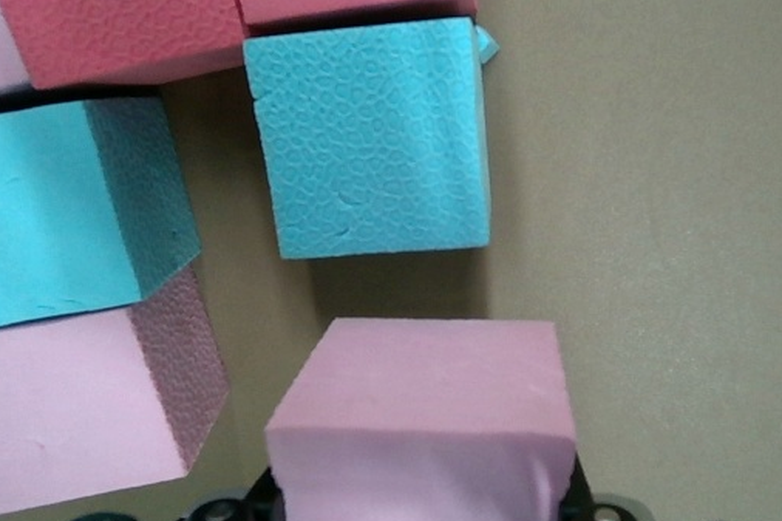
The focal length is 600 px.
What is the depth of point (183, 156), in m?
0.222
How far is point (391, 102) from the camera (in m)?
0.155
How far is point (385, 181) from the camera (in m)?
0.161
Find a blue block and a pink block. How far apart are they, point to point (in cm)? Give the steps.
Blue block: pixel (82, 229), depth ≈ 16.8 cm
Pink block: pixel (422, 435), depth ≈ 11.8 cm
Difference across the image ≈ 10.9 cm
Depth difference = 16.8 − 11.8 = 5.0 cm
Distance = √(difference across the image² + depth difference²) = √(10.9² + 5.0²) = 12.0 cm
